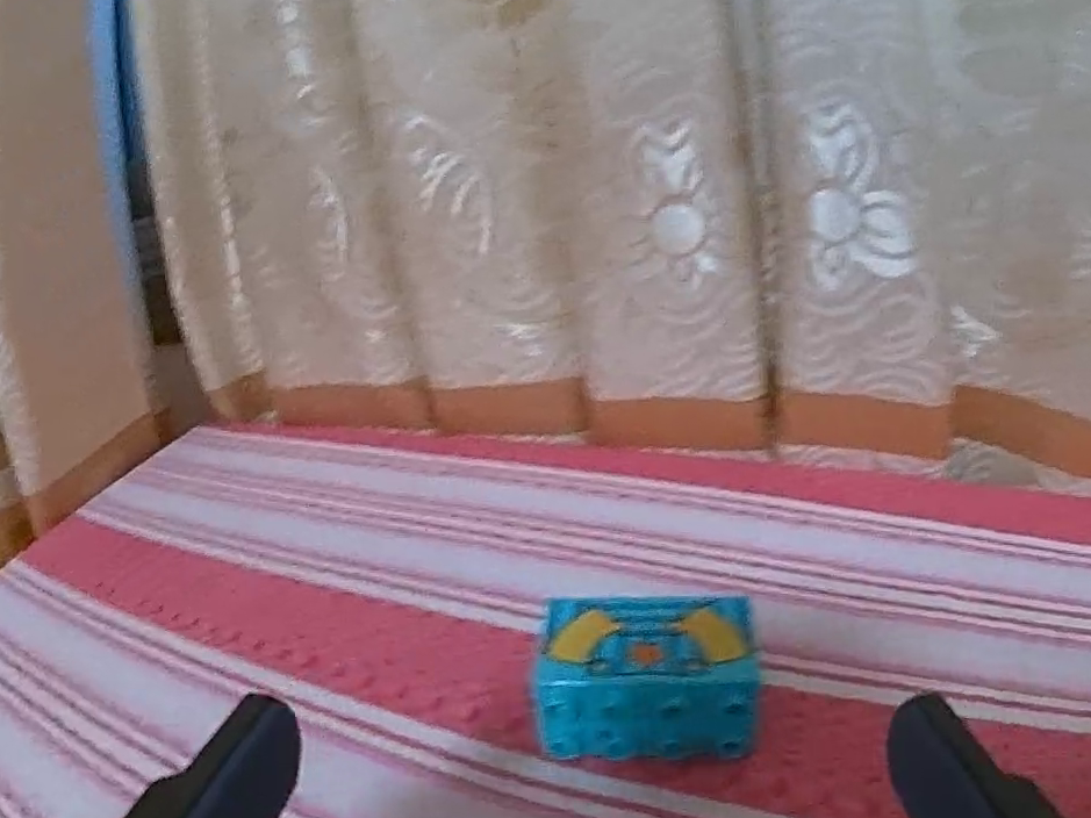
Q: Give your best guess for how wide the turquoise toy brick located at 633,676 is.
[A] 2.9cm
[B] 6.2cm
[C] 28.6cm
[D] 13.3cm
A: B
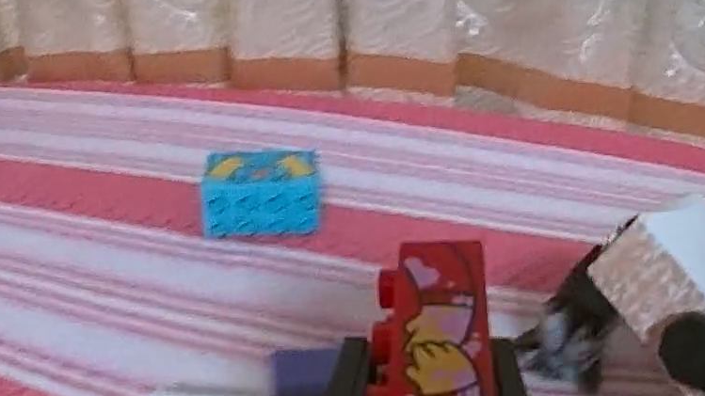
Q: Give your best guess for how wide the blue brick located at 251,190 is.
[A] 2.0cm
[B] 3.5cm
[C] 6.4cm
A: C
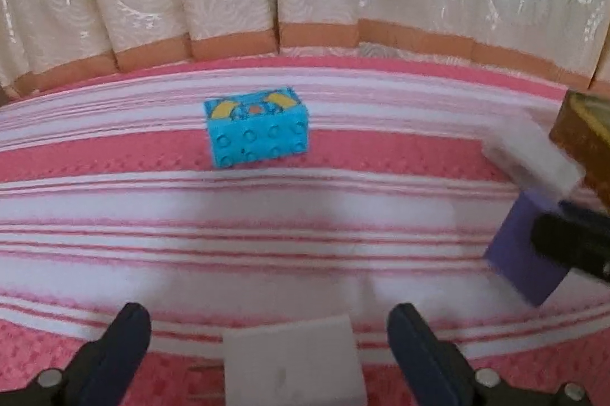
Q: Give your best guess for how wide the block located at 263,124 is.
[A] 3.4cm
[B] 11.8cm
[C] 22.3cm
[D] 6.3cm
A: D
